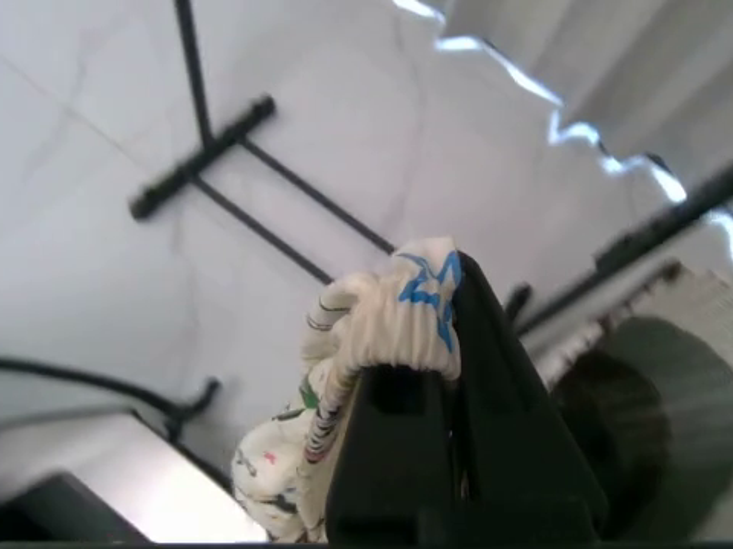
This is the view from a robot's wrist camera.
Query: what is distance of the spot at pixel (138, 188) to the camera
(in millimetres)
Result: Close to 1020 millimetres.
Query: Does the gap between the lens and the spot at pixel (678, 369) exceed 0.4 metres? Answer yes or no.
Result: Yes
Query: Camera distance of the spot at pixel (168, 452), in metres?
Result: It's about 0.619 metres away.
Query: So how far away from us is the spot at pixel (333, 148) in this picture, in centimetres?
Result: Estimated at 115.5 centimetres.
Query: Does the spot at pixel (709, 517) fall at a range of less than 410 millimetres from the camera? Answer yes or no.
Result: No
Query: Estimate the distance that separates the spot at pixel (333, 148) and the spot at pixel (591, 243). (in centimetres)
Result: My estimate is 66.9 centimetres.
